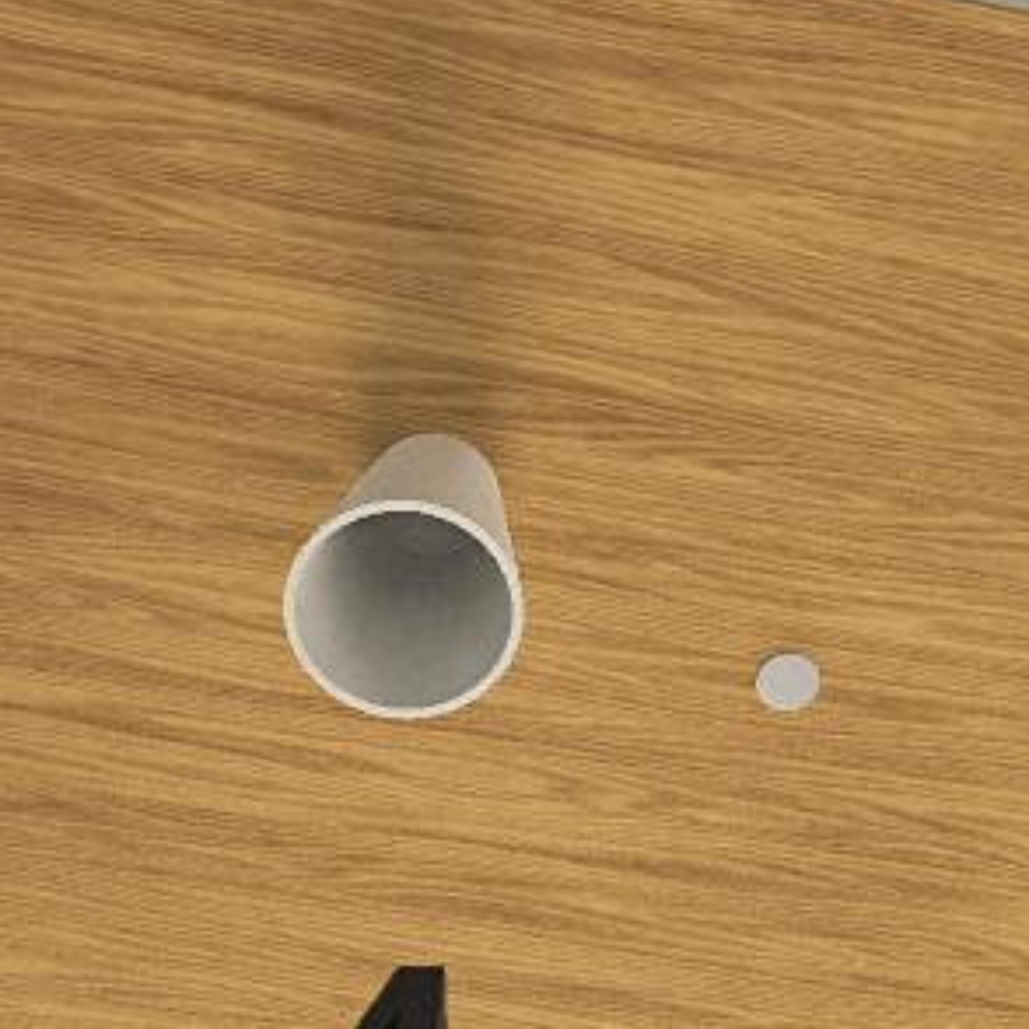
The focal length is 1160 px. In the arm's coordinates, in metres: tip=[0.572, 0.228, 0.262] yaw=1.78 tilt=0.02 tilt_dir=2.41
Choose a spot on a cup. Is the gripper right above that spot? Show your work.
Cup: at (411, 586)
Going straight down, the gripper lands at: (669, 373)
Gap right in the image: about -0.090 m
Gap up in the image: about -0.068 m
Image right, in the arm's axes = (cos(yaw), sin(yaw)) = (cos(1.78), sin(1.78)) = (-0.208, 0.978)
Image up, in the arm's axes = (-sin(yaw), cos(yaw)) = (-0.978, -0.208)
Move = gap right * image right + gap up * image up = -0.090 * (-0.208, 0.978) + (-0.068) * (-0.978, -0.208) = (0.085, -0.074) m
Target = tip + move = (0.572, 0.228) + (0.085, -0.074) = (0.657, 0.154) m
Length of the move = sqrt(0.085^2 + (-0.074)^2) = 0.113 m
Lined up (within 0.02 m)? 0.113 >= 0.02, so no
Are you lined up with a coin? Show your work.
Coin: at (789, 680)
Going straight down, the gripper lands at: (669, 373)
Gap right in the image: about 0.045 m
Gap up in the image: about -0.119 m
Image right, in the arm's axes = (cos(yaw), sin(yaw)) = (cos(1.78), sin(1.78)) = (-0.208, 0.978)
Image up, in the arm's axes = (-sin(yaw), cos(yaw)) = (-0.978, -0.208)
Move = gap right * image right + gap up * image up = 0.045 * (-0.208, 0.978) + (-0.119) * (-0.978, -0.208) = (0.107, 0.069) m
Target = tip + move = (0.572, 0.228) + (0.107, 0.069) = (0.679, 0.297) m
Length of the move = sqrt(0.107^2 + 0.069^2) = 0.127 m
Lined up (within 0.02 m)? 0.127 >= 0.02, so no
